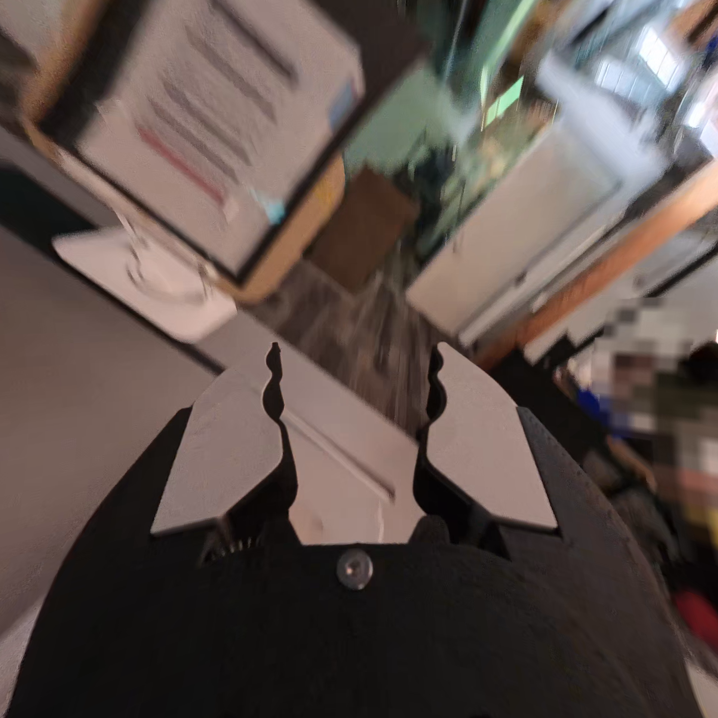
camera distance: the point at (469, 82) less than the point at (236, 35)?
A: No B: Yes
A
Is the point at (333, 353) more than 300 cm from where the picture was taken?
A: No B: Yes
A
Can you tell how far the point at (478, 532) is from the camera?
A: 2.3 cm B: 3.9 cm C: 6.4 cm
C
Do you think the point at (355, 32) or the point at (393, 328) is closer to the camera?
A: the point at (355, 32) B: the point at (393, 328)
A
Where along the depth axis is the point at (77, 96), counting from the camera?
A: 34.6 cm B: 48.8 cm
A
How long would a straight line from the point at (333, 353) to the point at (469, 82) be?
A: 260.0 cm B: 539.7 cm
B
